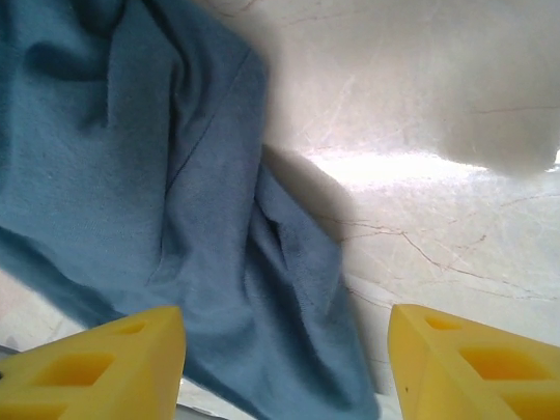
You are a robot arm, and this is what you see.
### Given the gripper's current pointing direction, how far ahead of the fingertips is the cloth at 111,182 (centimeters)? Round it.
~3cm

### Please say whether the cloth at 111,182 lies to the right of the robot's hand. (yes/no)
No

